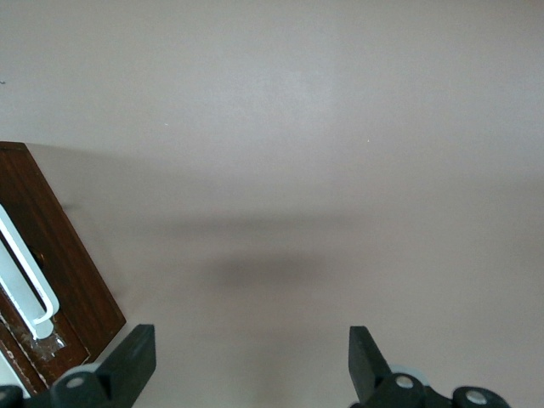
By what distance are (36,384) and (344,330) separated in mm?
481

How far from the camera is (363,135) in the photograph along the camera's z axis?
554mm

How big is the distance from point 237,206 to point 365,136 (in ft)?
0.82

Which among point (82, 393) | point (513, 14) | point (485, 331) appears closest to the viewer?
point (82, 393)

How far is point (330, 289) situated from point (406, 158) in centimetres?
27.0

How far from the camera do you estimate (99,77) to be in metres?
0.53

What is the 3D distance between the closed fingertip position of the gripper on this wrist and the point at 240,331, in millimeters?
498

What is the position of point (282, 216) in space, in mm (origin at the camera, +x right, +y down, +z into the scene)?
(14, 14, 581)

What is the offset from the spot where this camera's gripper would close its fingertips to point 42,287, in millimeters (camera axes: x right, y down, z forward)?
(-281, 48, 250)

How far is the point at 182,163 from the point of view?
55.9 centimetres

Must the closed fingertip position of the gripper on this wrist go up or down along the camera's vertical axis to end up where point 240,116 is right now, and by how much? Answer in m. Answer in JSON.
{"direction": "up", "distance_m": 0.204}

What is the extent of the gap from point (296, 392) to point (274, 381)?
0.05 meters

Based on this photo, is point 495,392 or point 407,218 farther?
point 495,392

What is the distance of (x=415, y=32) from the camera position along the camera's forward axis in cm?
52.3

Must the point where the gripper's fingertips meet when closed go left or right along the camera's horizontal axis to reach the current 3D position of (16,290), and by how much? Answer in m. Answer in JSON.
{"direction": "left", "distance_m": 0.305}

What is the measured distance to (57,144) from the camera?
21.57 inches

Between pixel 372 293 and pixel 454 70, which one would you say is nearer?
pixel 454 70

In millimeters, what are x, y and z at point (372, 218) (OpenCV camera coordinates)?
(174, 17, 585)

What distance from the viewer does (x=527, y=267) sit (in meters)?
0.61

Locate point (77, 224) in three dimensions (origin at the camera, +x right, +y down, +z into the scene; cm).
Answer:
(-34.5, 2.9, 57.6)

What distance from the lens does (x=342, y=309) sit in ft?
2.04

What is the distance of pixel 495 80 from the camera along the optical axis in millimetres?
540

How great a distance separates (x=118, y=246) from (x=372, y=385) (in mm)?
565

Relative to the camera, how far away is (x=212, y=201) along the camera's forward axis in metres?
0.57

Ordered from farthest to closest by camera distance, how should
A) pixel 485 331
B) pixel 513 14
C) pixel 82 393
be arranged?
pixel 485 331 → pixel 513 14 → pixel 82 393

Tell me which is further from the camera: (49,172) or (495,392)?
(495,392)

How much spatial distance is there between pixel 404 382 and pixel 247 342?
570mm
